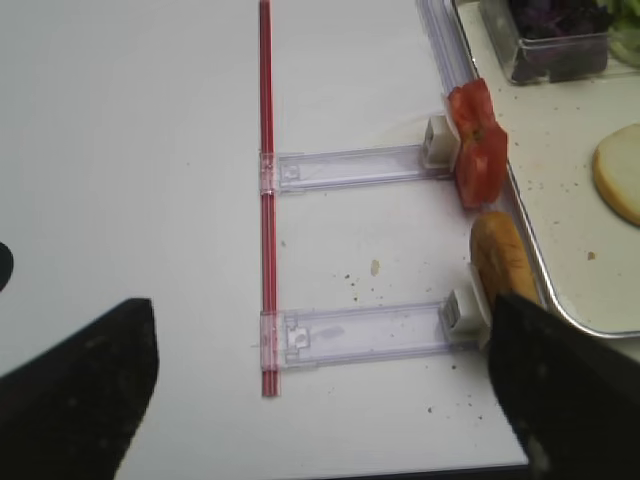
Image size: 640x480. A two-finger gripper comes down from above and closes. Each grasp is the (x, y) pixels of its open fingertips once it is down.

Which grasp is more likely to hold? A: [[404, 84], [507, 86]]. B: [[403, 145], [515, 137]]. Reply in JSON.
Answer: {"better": "B", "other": "misses"}

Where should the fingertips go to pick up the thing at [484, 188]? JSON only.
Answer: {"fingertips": [[434, 105], [512, 187]]}

